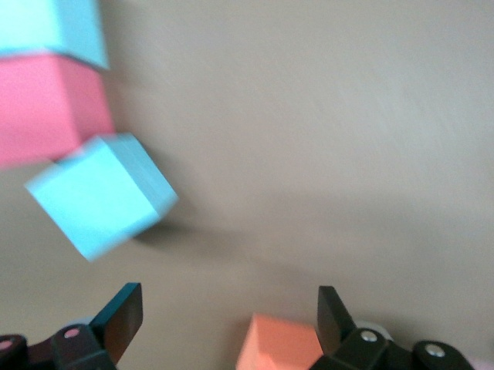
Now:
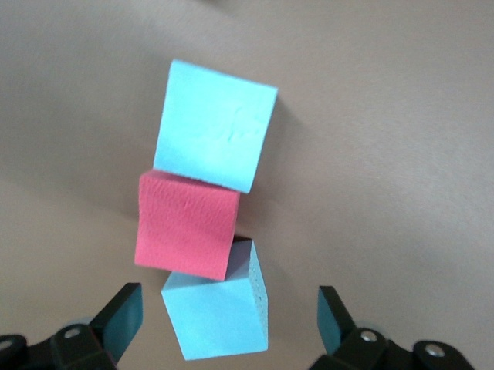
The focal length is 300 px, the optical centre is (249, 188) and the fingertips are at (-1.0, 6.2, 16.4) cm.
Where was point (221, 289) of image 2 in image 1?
[88, 167]
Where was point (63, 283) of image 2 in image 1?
out of view
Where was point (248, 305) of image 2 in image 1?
[119, 172]
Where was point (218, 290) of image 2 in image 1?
[85, 170]
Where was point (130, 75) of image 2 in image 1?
out of view
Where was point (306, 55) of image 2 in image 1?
out of view
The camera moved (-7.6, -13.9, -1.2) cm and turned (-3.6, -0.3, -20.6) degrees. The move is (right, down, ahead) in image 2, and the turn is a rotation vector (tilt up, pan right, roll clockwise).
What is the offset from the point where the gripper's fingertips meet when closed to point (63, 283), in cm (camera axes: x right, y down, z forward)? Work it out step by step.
Match in image 1: out of view, so can't triangulate
Depth ≈ 27.0 cm
Right of the camera ≈ -16.9 cm
Down from the camera ≈ 8.7 cm
From the fingertips = (right, down, depth) − fingertips = (-16.9, 8.7, 27.0) − (-1.0, 6.2, 16.4) = (-15.9, 2.5, 10.6) cm
Between the fingers? no
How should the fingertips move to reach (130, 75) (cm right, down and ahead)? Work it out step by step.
Match in image 1: out of view, so can't triangulate
Depth ≈ 21.8 cm
Right of the camera = (x − centre x) × depth ÷ focal length = (130 − 249) × 21.8 ÷ 300 = -8.6 cm
Down from the camera = (y − centre y) × depth ÷ focal length = (75 − 188) × 21.8 ÷ 300 = -8.2 cm
From the fingertips = (right, down, depth) − fingertips = (-8.6, -8.2, 21.8) − (-1.0, 6.2, 16.4) = (-7.6, -14.4, 5.4) cm
Between the fingers? no
